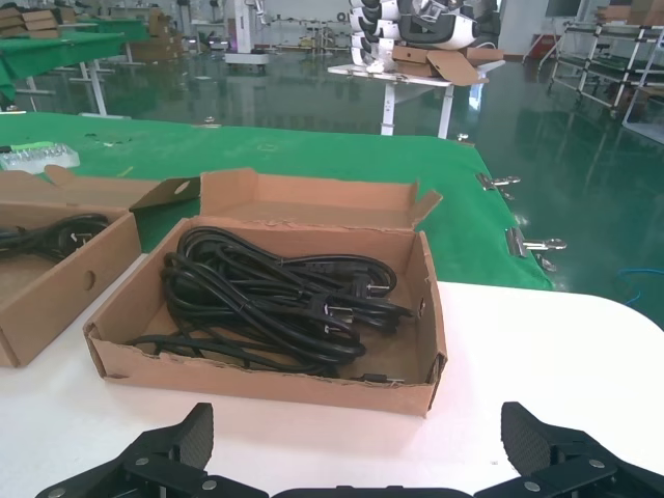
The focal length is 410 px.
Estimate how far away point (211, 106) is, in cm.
368.1
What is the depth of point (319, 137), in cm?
87.5
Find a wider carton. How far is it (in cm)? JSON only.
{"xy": [314, 228], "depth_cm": 42.7}
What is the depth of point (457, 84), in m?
1.541
